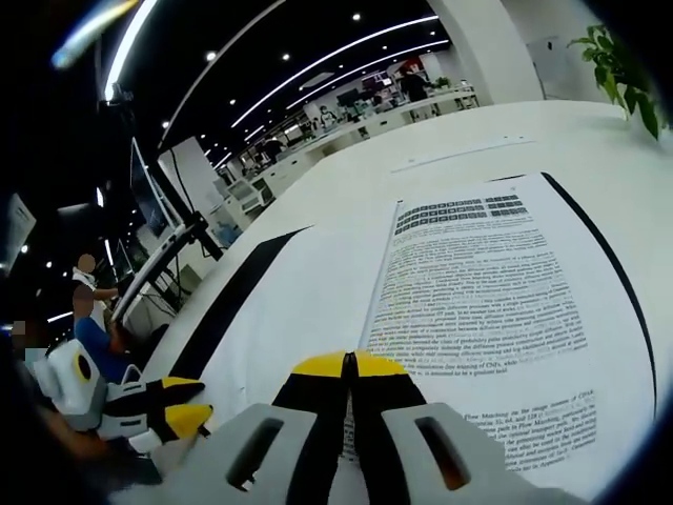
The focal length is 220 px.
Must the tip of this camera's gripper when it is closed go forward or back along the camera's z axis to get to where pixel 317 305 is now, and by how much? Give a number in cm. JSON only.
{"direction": "forward", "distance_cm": 5.9}

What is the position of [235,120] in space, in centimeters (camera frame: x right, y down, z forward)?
(-290.1, -360.6, 449.9)

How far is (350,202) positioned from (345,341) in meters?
0.259

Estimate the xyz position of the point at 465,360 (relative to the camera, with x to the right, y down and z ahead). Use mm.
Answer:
(60, 51, 91)

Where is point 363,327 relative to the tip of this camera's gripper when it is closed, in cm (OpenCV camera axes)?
(0.8, -1.5, 1.6)

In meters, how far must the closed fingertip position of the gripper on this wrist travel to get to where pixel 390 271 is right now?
0.074

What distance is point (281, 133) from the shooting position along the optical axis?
5.150 metres

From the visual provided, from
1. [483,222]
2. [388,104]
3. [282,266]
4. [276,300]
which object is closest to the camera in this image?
[483,222]

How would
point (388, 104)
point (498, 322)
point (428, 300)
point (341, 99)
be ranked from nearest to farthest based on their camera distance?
point (498, 322), point (428, 300), point (388, 104), point (341, 99)

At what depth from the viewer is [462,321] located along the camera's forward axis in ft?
0.354

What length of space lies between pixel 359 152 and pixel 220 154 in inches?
231.43

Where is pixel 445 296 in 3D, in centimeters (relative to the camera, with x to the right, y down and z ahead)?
(6.2, 2.4, 12.7)

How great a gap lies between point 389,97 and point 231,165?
4257 millimetres

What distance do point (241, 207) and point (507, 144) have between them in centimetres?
341.2

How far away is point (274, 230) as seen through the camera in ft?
1.440

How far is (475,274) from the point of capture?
0.415 ft

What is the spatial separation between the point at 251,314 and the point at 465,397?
0.222 metres

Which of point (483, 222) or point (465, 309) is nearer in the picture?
point (465, 309)

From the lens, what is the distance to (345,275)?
0.197 m

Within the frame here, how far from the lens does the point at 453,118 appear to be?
1.955ft

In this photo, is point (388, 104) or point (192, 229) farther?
point (388, 104)

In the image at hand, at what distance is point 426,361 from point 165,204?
514 mm

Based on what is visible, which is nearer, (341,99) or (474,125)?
(474,125)

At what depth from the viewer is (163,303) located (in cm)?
127.2

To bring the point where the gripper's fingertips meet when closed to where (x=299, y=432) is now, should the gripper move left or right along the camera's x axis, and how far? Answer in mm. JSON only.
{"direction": "left", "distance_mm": 17}

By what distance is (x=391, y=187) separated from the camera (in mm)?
324

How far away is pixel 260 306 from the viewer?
0.233m
